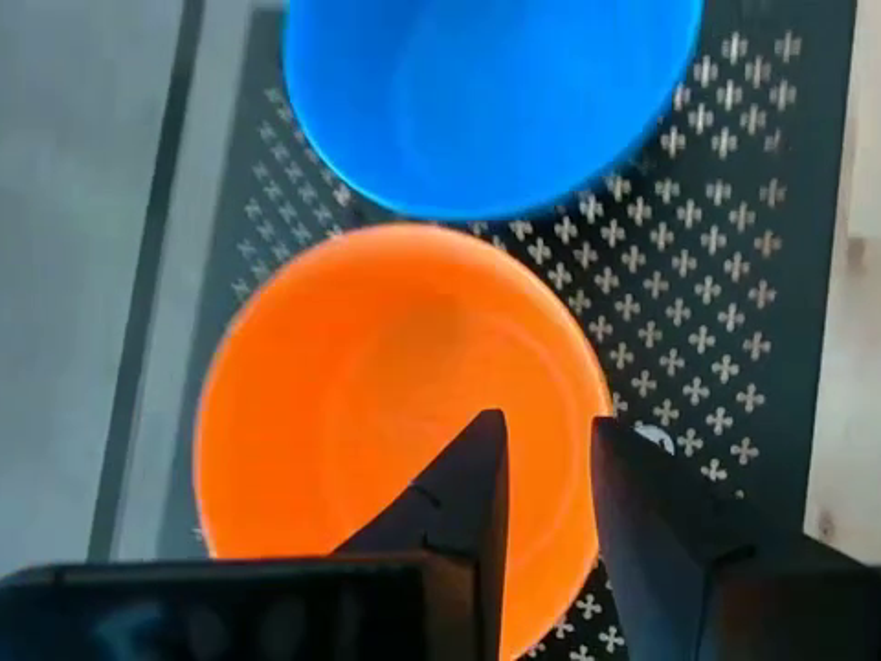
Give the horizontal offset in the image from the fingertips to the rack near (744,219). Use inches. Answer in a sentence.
To line the gripper up with the rack near (744,219), it needs to move 2.6 in to the right.

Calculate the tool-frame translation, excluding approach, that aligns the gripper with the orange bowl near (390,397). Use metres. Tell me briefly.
Shift 0.049 m to the left and 0.036 m down.

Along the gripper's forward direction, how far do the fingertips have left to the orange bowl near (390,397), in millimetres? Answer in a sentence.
The forward offset of the orange bowl near (390,397) from the gripper's fingertips along the gripper's pointing direction is 93 mm.

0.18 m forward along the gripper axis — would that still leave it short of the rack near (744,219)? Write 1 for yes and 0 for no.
0

